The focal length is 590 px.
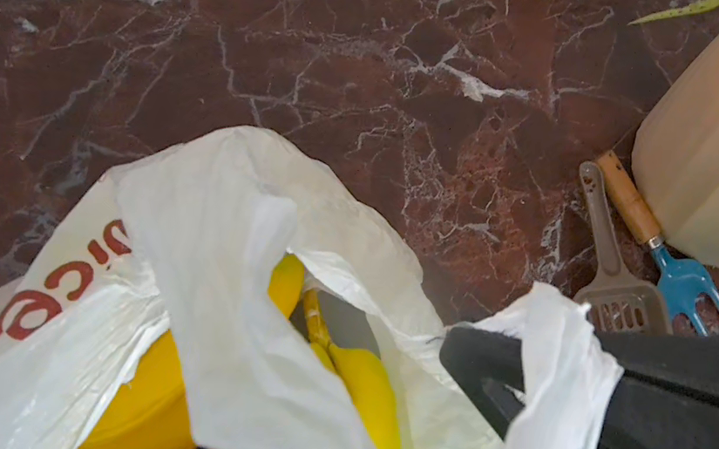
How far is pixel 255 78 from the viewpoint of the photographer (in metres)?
0.462

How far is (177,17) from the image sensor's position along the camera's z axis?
0.464 m

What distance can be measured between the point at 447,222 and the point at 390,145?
7.4 cm

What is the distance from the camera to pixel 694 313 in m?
0.470

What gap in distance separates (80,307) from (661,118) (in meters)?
0.432

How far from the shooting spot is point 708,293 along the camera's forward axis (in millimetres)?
477

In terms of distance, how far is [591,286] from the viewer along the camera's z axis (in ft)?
1.446

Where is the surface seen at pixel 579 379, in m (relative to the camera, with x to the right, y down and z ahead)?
(0.049, 0.032, 0.123)

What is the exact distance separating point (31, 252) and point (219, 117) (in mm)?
143

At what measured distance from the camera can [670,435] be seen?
127 millimetres

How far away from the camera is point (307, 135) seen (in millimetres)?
457

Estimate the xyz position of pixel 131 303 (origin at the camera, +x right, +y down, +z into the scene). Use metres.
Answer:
(-0.082, 0.027, 0.232)

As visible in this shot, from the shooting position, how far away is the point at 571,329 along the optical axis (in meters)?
0.129

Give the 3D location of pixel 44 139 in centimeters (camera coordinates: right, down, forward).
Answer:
(-20.2, -5.3, 42.2)

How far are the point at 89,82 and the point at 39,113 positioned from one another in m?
0.037

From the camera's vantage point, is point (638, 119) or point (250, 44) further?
point (638, 119)

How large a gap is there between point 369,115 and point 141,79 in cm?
16.4

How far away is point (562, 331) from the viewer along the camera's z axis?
128mm

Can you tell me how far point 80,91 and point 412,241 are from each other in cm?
25.0
